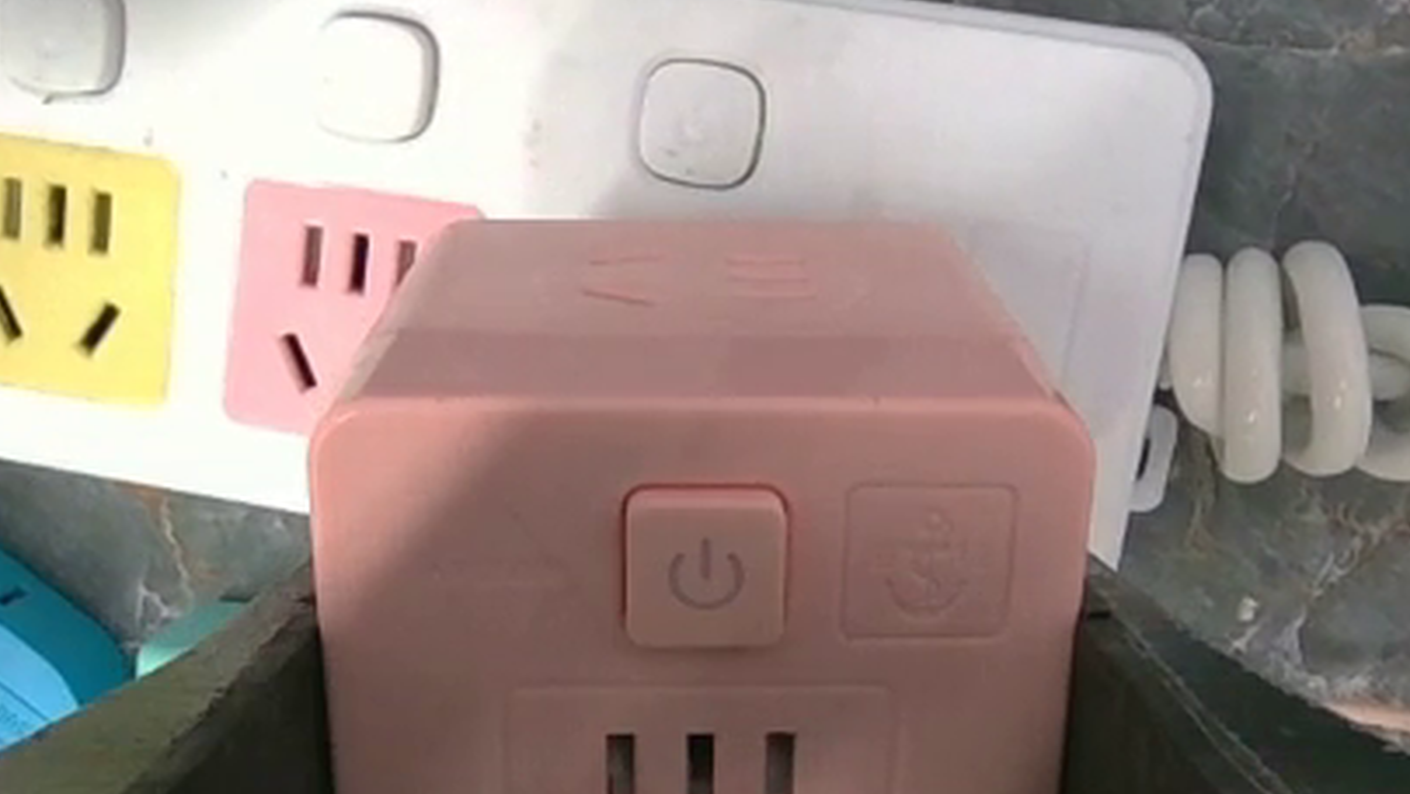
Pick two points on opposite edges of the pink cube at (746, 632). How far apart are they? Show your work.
Real span: about 5.7 cm
Opposite edges: (325, 632), (1070, 632)
Span in the image = 1070 - 325 = 745 px
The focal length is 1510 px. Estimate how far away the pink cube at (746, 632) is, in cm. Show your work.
Distance = focal length * real span / span in the image = 1510 * 5.7 / 745 = 11.6 cm
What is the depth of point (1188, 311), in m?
0.189
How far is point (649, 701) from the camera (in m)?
0.115
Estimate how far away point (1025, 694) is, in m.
0.116
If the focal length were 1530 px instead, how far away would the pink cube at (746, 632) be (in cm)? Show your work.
Distance = focal length * real span / span in the image = 1530 * 5.7 / 745 = 11.7 cm
